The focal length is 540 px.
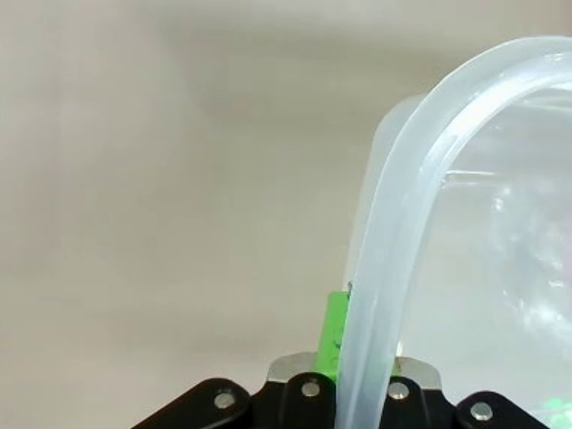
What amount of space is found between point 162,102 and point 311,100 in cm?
9.4

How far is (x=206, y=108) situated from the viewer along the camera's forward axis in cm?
33.1

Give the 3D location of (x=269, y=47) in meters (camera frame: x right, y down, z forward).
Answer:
(-0.011, -0.103, 0.325)

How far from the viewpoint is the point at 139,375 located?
0.385 metres

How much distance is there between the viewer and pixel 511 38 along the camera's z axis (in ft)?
1.145

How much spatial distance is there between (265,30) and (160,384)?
0.265 metres

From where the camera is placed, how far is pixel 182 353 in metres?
0.385

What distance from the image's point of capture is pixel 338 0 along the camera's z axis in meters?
0.322

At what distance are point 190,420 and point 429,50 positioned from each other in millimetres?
307

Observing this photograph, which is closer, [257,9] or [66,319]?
[257,9]

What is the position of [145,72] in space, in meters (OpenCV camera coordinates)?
(-0.087, -0.086, 0.317)

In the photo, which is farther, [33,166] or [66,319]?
[66,319]

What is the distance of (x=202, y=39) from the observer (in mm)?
316

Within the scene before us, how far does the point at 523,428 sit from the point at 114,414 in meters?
0.368

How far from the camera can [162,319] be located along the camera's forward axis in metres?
0.373

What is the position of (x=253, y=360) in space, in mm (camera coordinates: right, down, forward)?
(-25, 110, 397)

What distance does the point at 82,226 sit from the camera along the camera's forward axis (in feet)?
1.119

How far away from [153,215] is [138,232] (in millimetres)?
15

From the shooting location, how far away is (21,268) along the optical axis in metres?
0.343

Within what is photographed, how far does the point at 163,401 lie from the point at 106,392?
0.146ft

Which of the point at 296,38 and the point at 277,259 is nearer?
the point at 296,38
